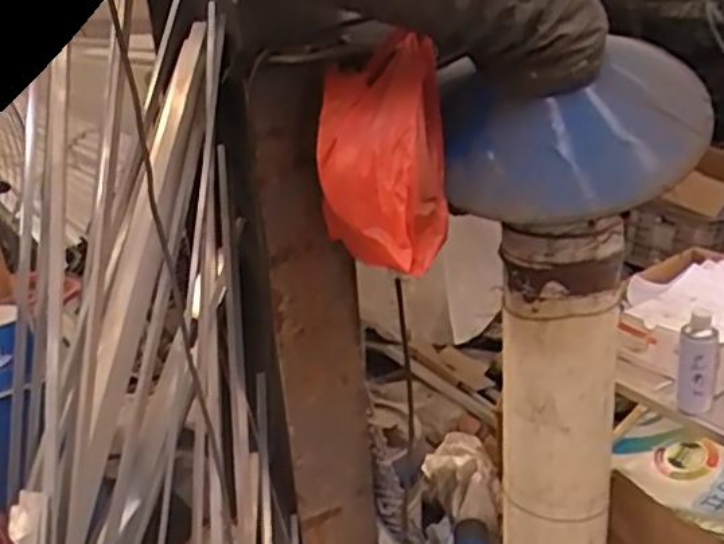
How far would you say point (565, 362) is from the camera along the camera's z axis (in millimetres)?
1289

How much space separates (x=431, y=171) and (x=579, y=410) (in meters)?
0.546

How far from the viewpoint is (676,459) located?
1.656 meters

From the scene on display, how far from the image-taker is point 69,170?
47.99 inches

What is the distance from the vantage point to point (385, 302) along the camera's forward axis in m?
2.417

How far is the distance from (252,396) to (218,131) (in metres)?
0.506

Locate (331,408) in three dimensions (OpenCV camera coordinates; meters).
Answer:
(-0.055, 0.249, 1.381)

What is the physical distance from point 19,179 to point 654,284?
1.292 m

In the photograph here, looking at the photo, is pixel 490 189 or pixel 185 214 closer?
pixel 490 189

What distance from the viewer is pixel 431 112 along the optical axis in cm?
114.5

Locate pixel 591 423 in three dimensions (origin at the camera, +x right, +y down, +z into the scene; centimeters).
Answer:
(41.1, 27.1, 135.8)

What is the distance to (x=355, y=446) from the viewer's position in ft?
4.686

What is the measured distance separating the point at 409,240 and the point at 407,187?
0.074m

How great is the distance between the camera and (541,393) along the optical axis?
130.5cm

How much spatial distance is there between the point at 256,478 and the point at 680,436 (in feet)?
3.038

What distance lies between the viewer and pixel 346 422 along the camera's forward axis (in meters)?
1.405

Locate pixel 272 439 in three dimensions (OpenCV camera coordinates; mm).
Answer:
(-178, 334, 1510)

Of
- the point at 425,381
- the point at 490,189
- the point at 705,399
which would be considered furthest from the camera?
the point at 425,381

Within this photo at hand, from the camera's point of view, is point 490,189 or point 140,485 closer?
point 490,189

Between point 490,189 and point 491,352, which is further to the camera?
point 491,352

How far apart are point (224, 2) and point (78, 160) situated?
0.348 metres

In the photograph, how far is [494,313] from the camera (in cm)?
242.7

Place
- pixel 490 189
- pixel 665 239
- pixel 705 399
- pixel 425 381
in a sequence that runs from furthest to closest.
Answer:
pixel 665 239
pixel 425 381
pixel 705 399
pixel 490 189
